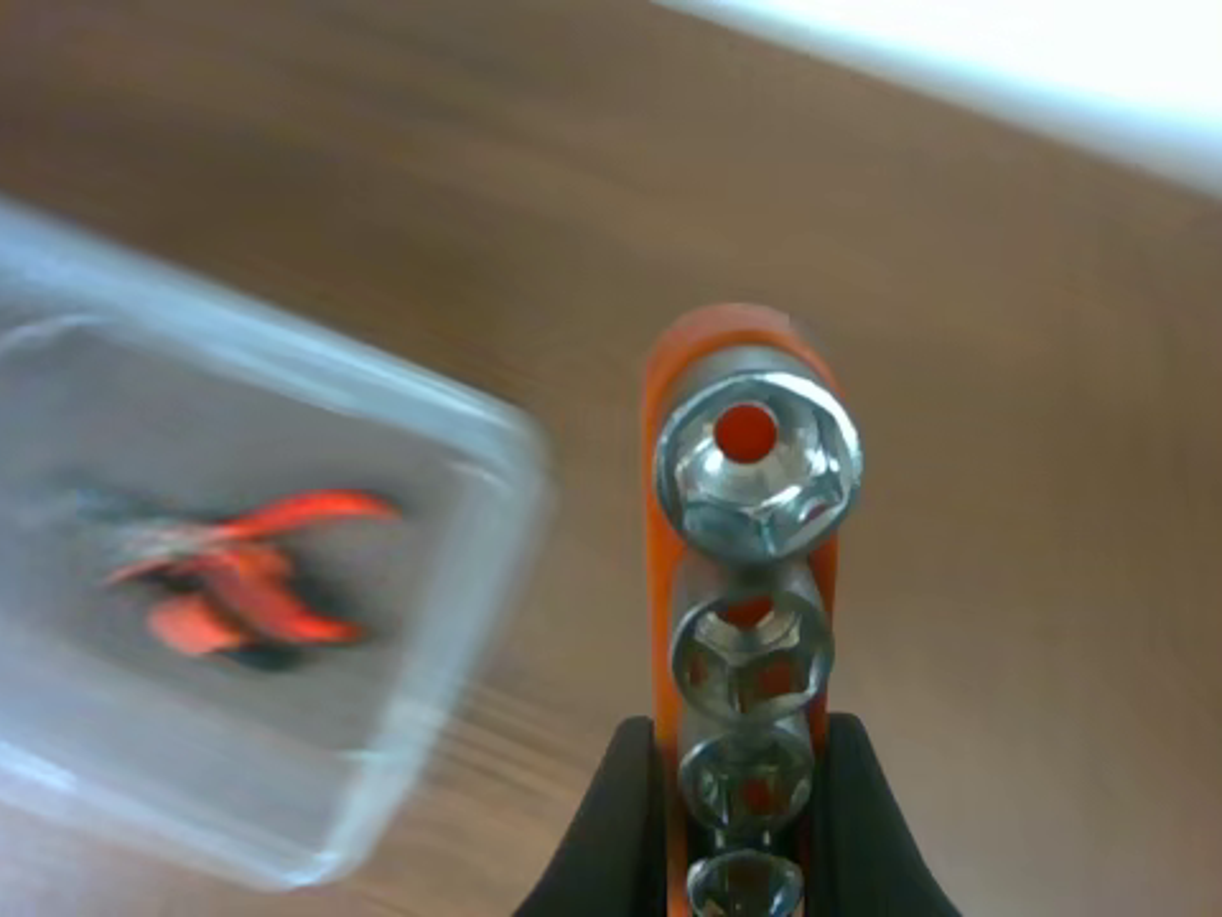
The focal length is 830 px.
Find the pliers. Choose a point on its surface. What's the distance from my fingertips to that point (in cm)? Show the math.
Where the fingertips would meet: at (718, 759), depth ~ 9.5 cm
Pliers: at (232, 612), depth ~ 39.5 cm
Forward = object depth - fingertip depth = 39.5 - 9.5 = 30.0 cm
Right of the fingertips ~ -23.5 cm
Down from the fingertips ~ 4.0 cm
Straight-line distance = sqrt(forward**2 + right**2 + down**2) = sqrt(30.0**2 + (-23.5)**2 + 4.0**2) = 38.3 cm
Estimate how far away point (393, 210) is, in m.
0.44
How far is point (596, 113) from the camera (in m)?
0.46
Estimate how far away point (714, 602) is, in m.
0.07
